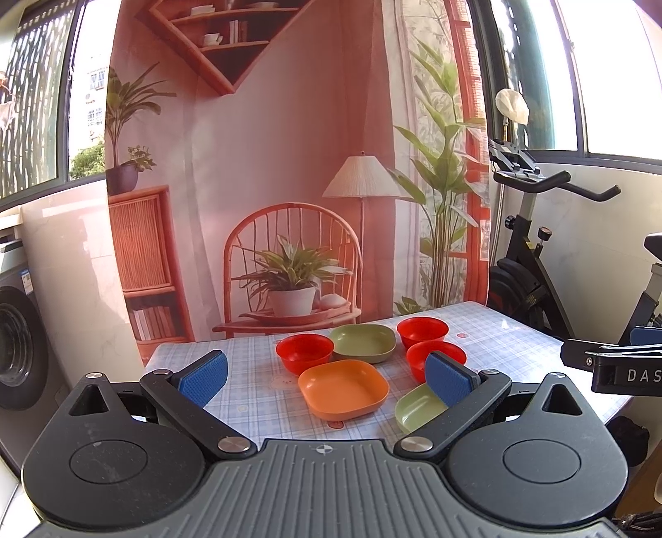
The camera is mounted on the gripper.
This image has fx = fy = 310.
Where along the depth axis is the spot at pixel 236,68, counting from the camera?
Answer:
68.1 centimetres.
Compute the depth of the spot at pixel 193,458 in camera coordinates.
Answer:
5.2 centimetres.
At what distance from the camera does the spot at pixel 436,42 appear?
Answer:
76.3 centimetres.
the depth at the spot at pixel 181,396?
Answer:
7.8 centimetres.
